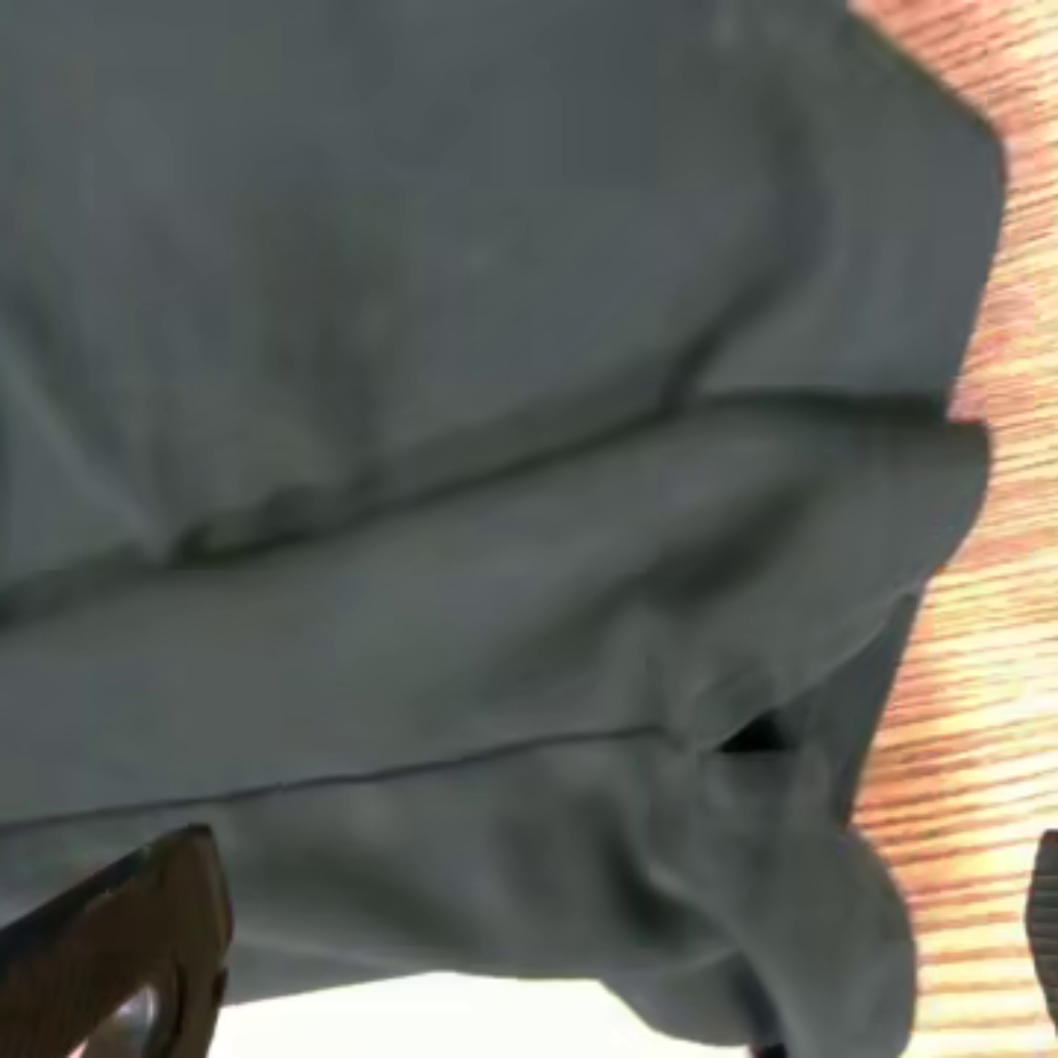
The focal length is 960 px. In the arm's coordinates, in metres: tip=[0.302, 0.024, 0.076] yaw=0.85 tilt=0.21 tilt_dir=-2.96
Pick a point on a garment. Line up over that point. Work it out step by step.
Garment: pixel (307, 442)
Spot straight below the gripper: (725, 589)
Error right in the picture ≈ -0.083 m
Error up in the picture ≈ 0.022 m
Picture right, in the arm's axes = (cos(yaw), sin(yaw)) = (cos(0.85), sin(0.85)) = (0.660, 0.751)
Picture up, in the arm's axes = (-sin(yaw), cos(yaw)) = (-0.751, 0.660)
Move = error right × picture right + error up × picture up = -0.083 × (0.660, 0.751) + 0.022 × (-0.751, 0.660) = (-0.071, -0.048) m
Goal = tip + move = (0.302, 0.024) + (-0.071, -0.048) = (0.231, -0.024) m
Distance to move = √((-0.071)² + (-0.048)²) = 0.086 m
Already lined up (within 0.02 m)? 0.086 ≥ 0.02, so no
